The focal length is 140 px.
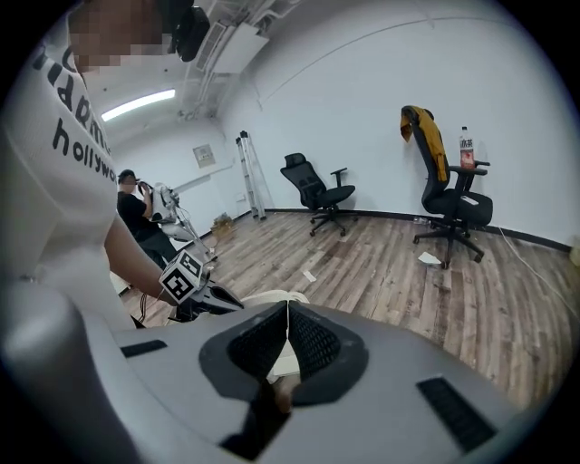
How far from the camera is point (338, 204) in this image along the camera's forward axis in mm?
1965

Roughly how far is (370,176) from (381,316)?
1475 millimetres

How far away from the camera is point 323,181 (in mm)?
1931

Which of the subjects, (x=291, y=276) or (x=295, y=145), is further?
(x=295, y=145)

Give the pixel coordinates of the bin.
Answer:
(271, 296)

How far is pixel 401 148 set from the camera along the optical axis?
1.021 metres

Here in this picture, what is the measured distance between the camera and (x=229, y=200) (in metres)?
3.580

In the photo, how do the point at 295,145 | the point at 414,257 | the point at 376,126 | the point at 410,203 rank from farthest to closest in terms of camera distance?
the point at 295,145, the point at 410,203, the point at 376,126, the point at 414,257

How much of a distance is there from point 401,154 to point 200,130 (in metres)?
4.209

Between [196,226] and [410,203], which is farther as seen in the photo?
[196,226]

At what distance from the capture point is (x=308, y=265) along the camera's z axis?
1.277 m

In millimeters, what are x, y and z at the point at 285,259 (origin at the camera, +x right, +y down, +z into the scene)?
(-29, 281, 1478)

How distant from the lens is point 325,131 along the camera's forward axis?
1480 mm

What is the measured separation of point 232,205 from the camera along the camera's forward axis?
3.655 metres

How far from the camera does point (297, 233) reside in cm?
192.6

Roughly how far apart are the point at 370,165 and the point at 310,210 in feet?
4.153

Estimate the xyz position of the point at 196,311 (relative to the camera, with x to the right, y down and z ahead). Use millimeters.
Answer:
(-208, 174, 251)

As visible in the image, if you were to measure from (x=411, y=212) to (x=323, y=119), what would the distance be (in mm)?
1563
